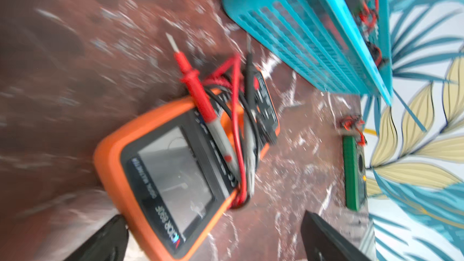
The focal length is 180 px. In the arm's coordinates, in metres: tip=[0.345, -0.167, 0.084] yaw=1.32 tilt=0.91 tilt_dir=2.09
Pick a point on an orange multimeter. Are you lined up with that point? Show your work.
Orange multimeter: at (169, 181)
Where the gripper would land if lowered straight down: (191, 209)
Error right in the image: about -0.014 m
Error up in the image: about 0.017 m
Image right, in the arm's axes = (cos(yaw), sin(yaw)) = (cos(1.32), sin(1.32)) = (0.248, 0.969)
Image up, in the arm's axes = (-sin(yaw), cos(yaw)) = (-0.969, 0.248)
Move = error right * image right + error up * image up = -0.014 * (0.248, 0.969) + 0.017 * (-0.969, 0.248) = (-0.020, -0.009) m
New position = tip + move = (0.345, -0.167) + (-0.020, -0.009) = (0.325, -0.176) m
Length of the move = sqrt((-0.020)^2 + (-0.009)^2) = 0.022 m
Lined up (within 0.02 m)? 0.022 >= 0.02, so no
